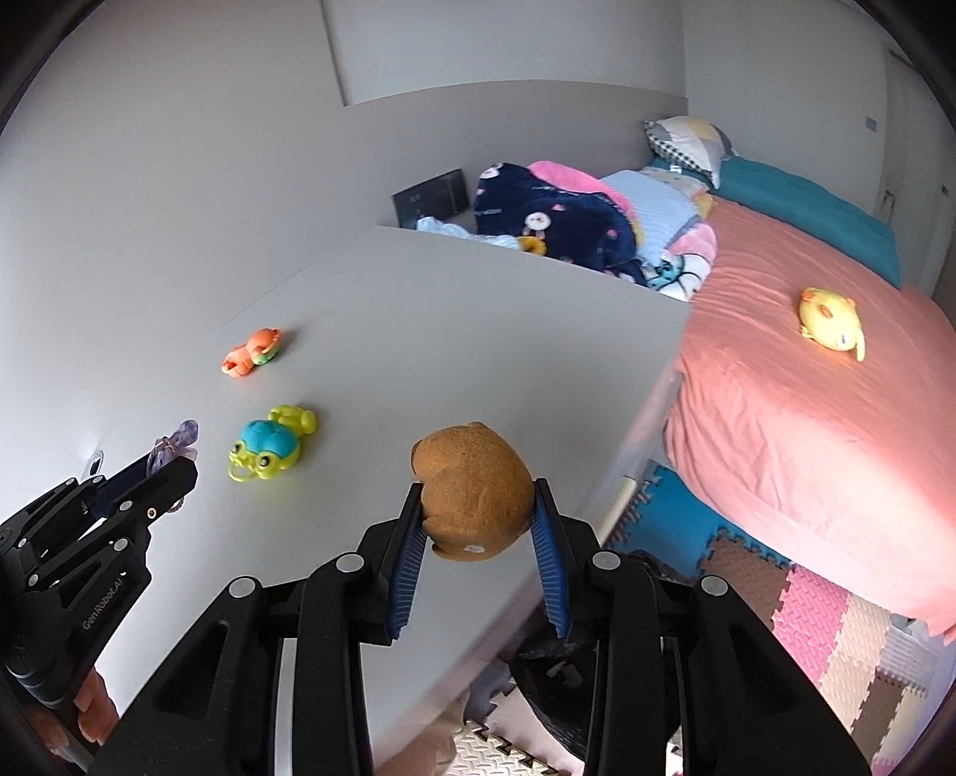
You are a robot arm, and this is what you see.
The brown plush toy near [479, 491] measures 3.3 centimeters across.
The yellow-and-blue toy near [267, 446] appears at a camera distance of 22.6 centimeters.
